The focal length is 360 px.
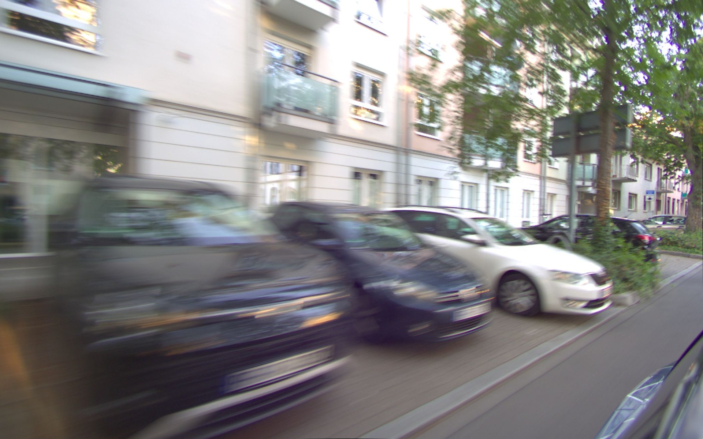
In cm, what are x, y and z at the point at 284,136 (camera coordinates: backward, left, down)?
(-940, 160, -196)

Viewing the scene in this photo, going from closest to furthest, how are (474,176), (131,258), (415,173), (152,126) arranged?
1. (131,258)
2. (152,126)
3. (415,173)
4. (474,176)

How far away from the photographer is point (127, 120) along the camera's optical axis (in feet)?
26.5

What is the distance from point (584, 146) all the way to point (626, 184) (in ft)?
87.3

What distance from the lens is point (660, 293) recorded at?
281 inches

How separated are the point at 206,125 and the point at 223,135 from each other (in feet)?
1.36

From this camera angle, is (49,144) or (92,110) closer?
(92,110)

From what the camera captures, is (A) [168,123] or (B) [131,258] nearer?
(B) [131,258]

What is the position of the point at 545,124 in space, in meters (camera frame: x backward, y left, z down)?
(-11.75, -6.43, -2.84)

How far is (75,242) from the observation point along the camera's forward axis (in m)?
2.70

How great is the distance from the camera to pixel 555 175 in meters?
20.4

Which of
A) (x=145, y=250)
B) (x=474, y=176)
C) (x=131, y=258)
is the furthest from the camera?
(x=474, y=176)

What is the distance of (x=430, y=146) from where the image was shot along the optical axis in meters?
13.2

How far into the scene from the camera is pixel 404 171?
12.4 m

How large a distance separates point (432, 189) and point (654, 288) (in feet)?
25.4

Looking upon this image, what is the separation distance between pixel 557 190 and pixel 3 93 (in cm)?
2316

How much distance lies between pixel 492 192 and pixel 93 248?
16.1 meters

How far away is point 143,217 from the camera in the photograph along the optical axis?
15.1ft

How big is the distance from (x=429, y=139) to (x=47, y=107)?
10844 millimetres

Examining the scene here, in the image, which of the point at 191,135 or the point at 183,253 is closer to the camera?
the point at 183,253

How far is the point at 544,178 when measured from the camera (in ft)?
63.9

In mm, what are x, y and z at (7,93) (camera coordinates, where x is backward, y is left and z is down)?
(-6377, 5946, -2053)

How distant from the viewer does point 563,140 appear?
32.3 ft
